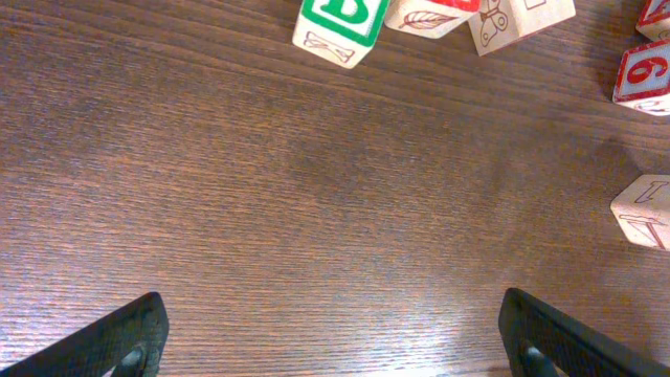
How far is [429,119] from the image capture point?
167 mm

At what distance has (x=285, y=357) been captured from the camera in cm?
16.2

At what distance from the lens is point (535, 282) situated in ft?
0.618

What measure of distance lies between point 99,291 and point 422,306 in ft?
0.490

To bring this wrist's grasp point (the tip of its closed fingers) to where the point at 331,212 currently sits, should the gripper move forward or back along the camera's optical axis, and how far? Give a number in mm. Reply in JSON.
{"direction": "forward", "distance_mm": 66}

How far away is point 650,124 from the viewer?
19.6cm

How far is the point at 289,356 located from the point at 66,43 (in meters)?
0.165

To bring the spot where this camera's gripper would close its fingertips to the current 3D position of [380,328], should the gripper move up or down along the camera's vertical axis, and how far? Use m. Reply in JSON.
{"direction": "down", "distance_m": 0.037}

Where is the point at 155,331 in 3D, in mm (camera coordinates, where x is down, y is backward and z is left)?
(38, -89, 48)

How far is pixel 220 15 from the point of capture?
0.144m

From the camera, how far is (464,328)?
0.595 ft

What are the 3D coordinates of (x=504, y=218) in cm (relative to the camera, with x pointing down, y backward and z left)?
(1.6, -18.1, -9.0)

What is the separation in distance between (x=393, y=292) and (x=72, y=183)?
5.93 inches

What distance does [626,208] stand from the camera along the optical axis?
7.33 inches

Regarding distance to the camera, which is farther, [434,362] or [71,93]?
[434,362]

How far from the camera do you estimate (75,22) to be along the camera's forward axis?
0.134m

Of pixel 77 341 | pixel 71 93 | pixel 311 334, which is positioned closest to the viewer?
pixel 77 341

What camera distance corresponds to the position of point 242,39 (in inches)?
5.78

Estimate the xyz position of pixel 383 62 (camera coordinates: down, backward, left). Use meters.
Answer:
(-0.060, -0.161, -0.022)

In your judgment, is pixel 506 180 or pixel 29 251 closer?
pixel 29 251

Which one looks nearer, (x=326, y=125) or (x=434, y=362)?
(x=326, y=125)

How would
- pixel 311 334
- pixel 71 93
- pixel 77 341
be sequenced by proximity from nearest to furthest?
pixel 77 341 → pixel 71 93 → pixel 311 334

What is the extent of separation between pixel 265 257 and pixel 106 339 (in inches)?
3.43

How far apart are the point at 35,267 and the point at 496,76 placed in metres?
0.227

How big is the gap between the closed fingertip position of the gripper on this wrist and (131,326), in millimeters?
50

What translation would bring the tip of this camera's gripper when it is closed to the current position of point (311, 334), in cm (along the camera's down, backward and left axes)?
(3.7, -6.9, 1.1)

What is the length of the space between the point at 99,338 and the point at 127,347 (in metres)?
0.010
